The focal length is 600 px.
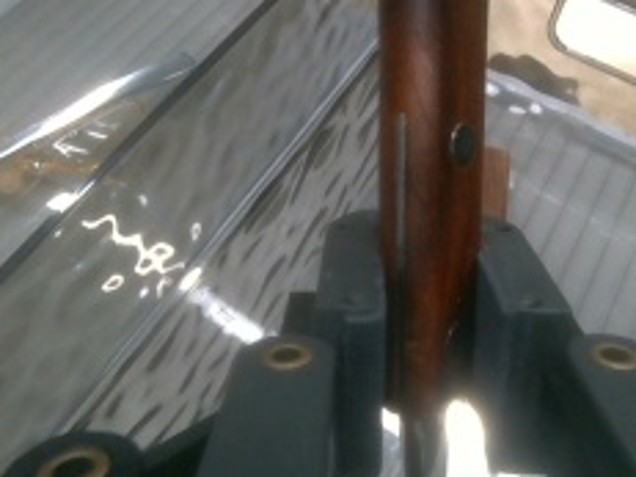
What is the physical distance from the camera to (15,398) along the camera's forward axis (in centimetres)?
16.5

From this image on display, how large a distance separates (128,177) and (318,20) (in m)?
0.09

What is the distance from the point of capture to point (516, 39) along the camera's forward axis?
9.31 inches

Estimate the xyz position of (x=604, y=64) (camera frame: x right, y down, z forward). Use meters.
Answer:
(0.111, -0.067, 0.222)

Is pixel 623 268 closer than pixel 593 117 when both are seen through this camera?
Yes

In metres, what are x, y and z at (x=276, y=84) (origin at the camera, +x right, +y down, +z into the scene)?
(-0.014, -0.053, 0.206)

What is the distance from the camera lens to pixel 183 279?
0.22m

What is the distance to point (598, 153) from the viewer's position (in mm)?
239

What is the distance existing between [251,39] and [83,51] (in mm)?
124

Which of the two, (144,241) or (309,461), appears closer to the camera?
(309,461)

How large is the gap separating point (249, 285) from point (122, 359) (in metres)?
0.05

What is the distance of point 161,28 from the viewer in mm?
273

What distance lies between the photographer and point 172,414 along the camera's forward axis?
0.647ft

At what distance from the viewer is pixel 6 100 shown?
0.26 m

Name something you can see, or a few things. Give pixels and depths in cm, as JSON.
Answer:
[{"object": "wooden-handled knife", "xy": [430, 97], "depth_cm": 7.2}]

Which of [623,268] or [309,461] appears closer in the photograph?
[309,461]

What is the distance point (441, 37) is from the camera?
0.07 metres

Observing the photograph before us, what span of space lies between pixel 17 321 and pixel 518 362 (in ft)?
0.41
